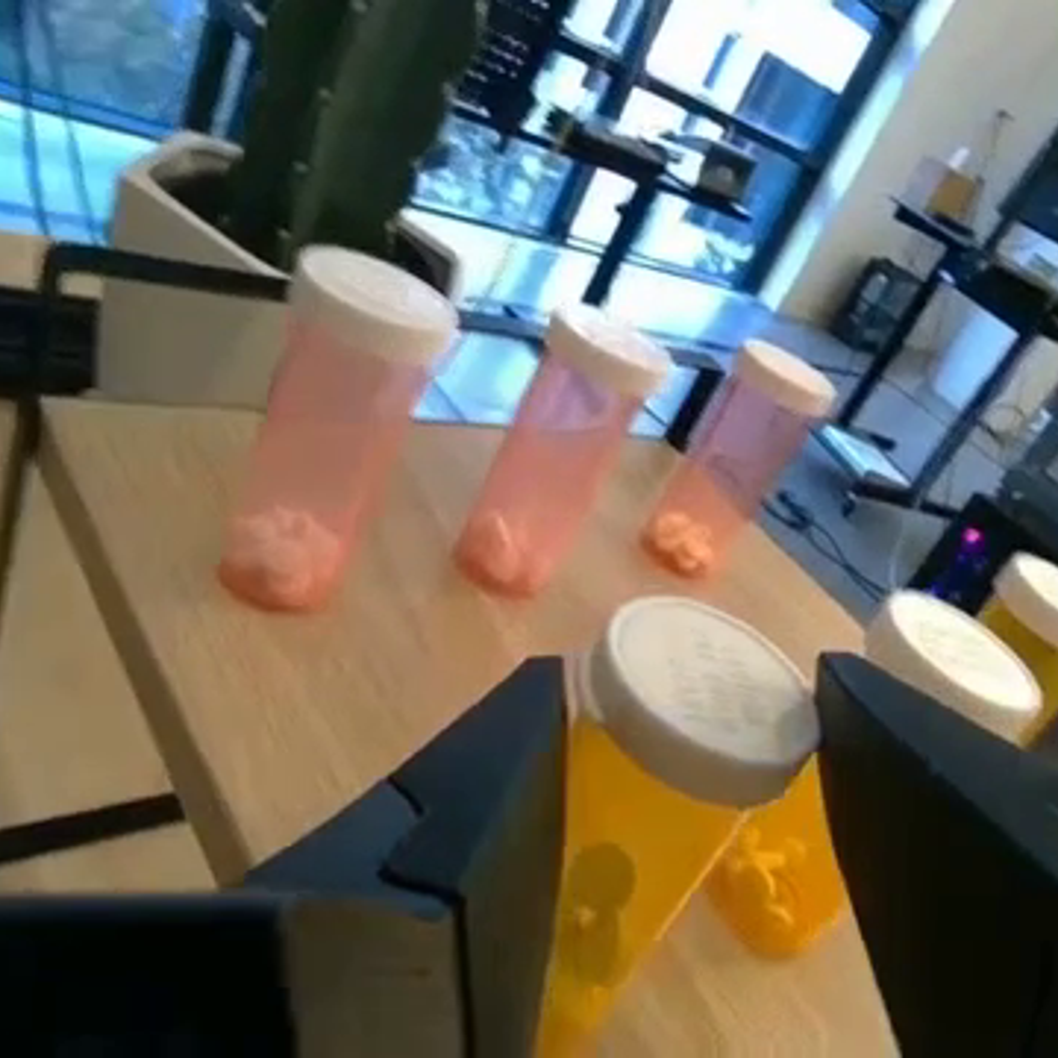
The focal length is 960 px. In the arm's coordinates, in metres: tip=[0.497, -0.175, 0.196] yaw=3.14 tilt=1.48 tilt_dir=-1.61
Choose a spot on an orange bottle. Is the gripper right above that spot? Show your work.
Orange bottle: at (642, 839)
Where the gripper would land: (706, 691)
Offset right in the image: about -0.002 m
Offset up in the image: about -0.012 m
Image right, in the arm's axes = (cos(yaw), sin(yaw)) = (cos(3.14), sin(3.14)) = (-1.000, 0.002)
Image up, in the arm's axes = (-sin(yaw), cos(yaw)) = (-0.002, -1.000)
Move = offset right * image right + offset up * image up = -0.002 * (-1.000, 0.002) + (-0.012) * (-0.002, -1.000) = (0.002, 0.012) m
New position = tip + move = (0.497, -0.175) + (0.002, 0.012) = (0.499, -0.163) m
Length of the move = sqrt(0.002^2 + 0.012^2) = 0.012 m
Lined up (within 0.02 m)? 0.012 < 0.02, so yes
